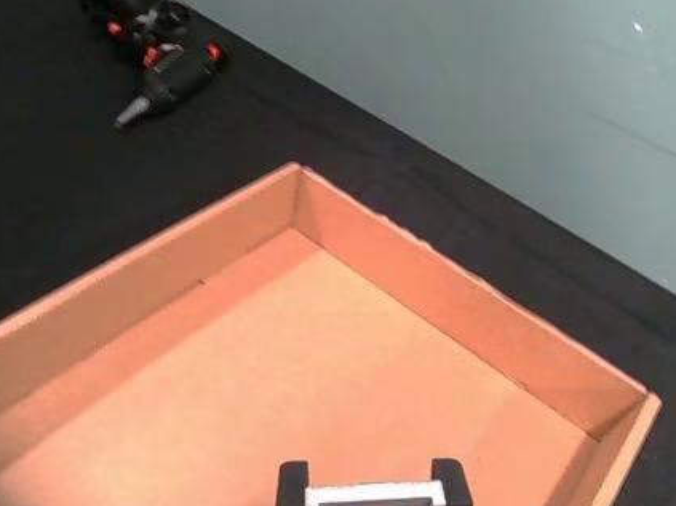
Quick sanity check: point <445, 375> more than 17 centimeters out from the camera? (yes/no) yes
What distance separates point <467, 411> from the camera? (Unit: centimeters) 27.9 centimeters
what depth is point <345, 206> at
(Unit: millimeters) 314 millimeters
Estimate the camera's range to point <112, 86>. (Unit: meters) 0.417 meters
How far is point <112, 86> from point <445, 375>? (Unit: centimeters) 29.0 centimeters
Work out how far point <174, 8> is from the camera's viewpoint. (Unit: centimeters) 41.7 centimeters
